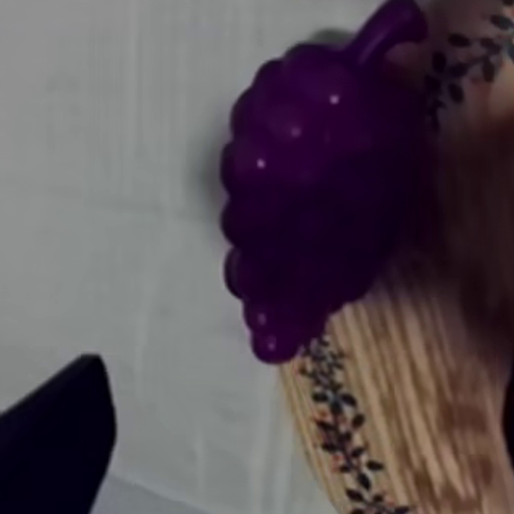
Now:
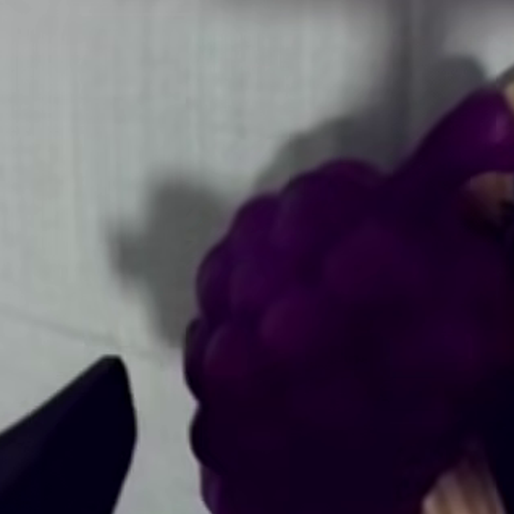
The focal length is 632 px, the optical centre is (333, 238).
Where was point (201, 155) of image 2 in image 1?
[232, 59]
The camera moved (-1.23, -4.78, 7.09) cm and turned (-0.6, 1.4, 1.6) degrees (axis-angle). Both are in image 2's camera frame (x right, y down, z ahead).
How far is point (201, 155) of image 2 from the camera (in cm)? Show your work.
In image 1: (232, 59)
Lens distortion: too large to triangulate
Depth by eye ≈ 15.6 cm
